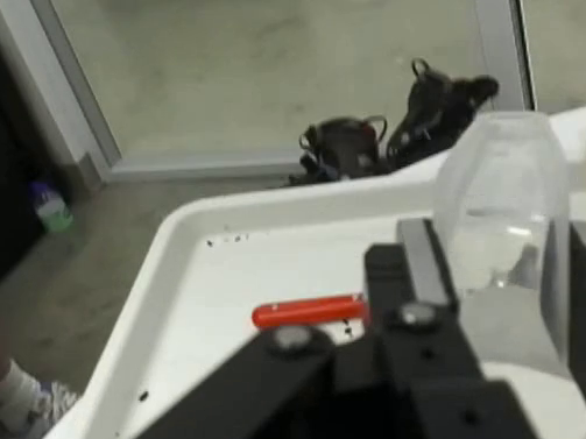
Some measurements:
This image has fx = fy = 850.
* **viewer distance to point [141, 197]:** 2.28m
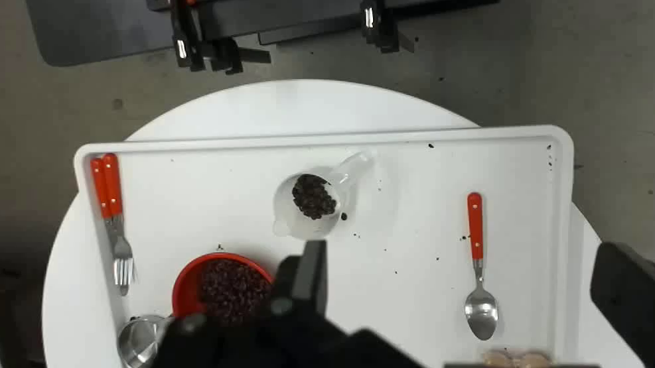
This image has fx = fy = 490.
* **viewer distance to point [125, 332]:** 0.76m
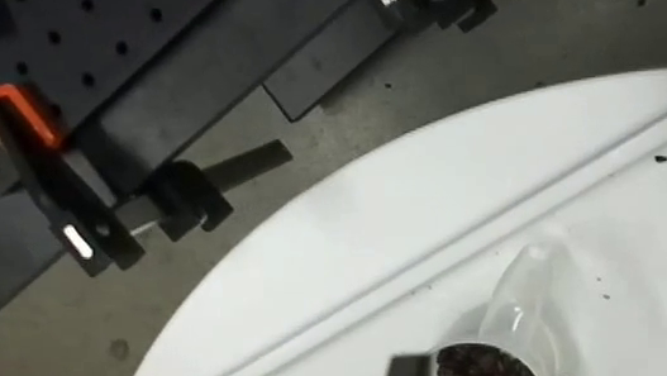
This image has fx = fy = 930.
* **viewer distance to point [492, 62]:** 1.24m
